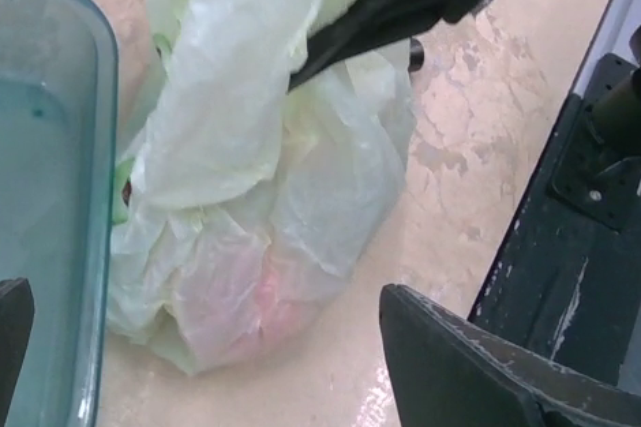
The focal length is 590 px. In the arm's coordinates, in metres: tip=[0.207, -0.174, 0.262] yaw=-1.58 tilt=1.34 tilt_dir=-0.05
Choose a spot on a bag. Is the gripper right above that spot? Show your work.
Bag: pixel (262, 172)
Spot straight below the gripper: (158, 424)
Offset right in the picture ≈ 0.031 m
Offset up in the picture ≈ 0.078 m
Picture right, in the arm's axes = (cos(yaw), sin(yaw)) = (cos(-1.58), sin(-1.58)) = (-0.009, -1.000)
Picture up, in the arm's axes = (-sin(yaw), cos(yaw)) = (1.000, -0.009)
Move = offset right × picture right + offset up × picture up = 0.031 × (-0.009, -1.000) + 0.078 × (1.000, -0.009) = (0.078, -0.032) m
Goal = tip + move = (0.207, -0.174) + (0.078, -0.032) = (0.285, -0.206) m
Length of the move = √(0.078² + (-0.032)²) = 0.084 m
Lined up (within 0.02 m)? 0.084 ≥ 0.02, so no
